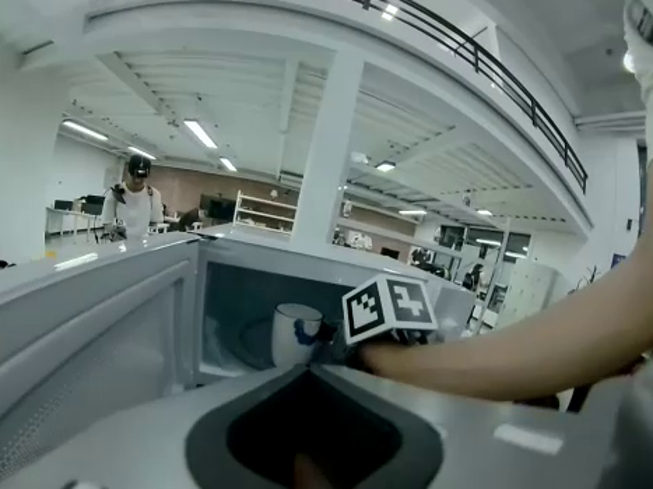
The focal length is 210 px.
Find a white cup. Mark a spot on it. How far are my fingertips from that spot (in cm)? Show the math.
Where the fingertips would meet: pixel (321, 362), depth ~ 11.0 cm
White cup: pixel (297, 323), depth ~ 32.8 cm
Ahead = object depth - fingertip depth = 32.8 - 11.0 = 21.8 cm
Right of the fingertips ~ -2.4 cm
Down from the fingertips ~ 3.9 cm
Straight-line distance = sqrt(ahead**2 + right**2 + down**2) = sqrt(21.8**2 + (-2.4)**2 + 3.9**2) = 22.3 cm
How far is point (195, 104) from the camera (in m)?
2.421
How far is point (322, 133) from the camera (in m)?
1.193
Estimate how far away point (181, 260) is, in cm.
18.5
